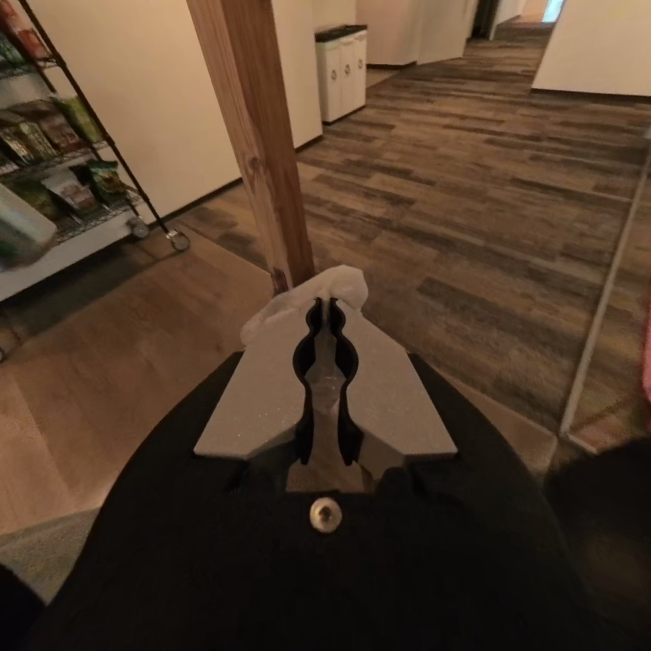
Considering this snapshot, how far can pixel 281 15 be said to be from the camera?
2212 millimetres

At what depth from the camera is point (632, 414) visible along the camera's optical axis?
3.527ft

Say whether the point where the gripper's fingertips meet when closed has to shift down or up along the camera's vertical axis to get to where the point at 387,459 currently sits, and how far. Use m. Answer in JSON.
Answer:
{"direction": "down", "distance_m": 0.047}

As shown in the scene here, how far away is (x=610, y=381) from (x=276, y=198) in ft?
5.291

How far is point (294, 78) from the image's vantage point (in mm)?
2549

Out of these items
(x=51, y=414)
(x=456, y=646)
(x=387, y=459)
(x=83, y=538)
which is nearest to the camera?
(x=456, y=646)

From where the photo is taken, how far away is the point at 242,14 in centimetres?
75.6

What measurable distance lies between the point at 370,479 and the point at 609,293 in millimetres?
1596

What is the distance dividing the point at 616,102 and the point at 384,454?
16.924ft

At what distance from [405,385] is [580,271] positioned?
209.4cm

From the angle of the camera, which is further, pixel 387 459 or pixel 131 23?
pixel 131 23

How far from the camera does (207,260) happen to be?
6.272 ft

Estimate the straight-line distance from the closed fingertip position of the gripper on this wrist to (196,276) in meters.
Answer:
1.899

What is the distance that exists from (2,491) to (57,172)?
149.9 centimetres

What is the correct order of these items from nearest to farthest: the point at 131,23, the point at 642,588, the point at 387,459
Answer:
the point at 387,459 → the point at 642,588 → the point at 131,23

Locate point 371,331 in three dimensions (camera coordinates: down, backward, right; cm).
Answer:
(0.2, -10.6, 1.8)

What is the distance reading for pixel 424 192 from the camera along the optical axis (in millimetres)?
2244

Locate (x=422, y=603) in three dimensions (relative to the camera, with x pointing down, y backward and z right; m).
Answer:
(0.041, -0.040, 0.014)

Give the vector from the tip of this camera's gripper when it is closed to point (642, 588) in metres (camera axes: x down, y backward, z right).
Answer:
(0.485, -0.337, 0.568)

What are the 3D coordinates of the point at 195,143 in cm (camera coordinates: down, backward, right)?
(-144.2, -216.9, -103.3)

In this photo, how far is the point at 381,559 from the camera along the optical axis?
0.146 feet

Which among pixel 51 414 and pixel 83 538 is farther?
pixel 51 414

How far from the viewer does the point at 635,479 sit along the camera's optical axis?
626 millimetres

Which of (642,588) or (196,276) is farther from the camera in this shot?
(196,276)

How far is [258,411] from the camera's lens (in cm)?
7.4

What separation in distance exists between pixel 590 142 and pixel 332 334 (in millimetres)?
3864

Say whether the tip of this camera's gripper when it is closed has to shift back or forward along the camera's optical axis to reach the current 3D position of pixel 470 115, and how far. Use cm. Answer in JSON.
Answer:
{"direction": "forward", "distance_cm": 308.4}
